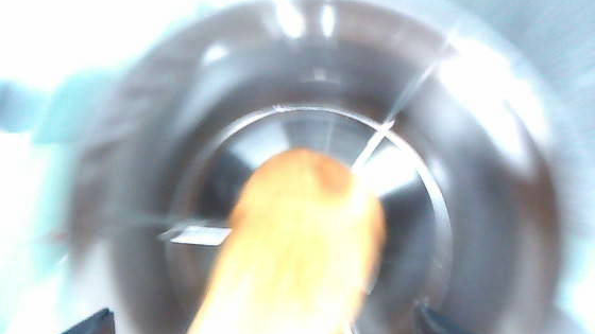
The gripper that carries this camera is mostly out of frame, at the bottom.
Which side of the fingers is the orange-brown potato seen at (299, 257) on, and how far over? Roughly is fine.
1 centimetre right

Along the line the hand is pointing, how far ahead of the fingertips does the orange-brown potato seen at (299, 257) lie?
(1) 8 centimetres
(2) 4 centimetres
(2)

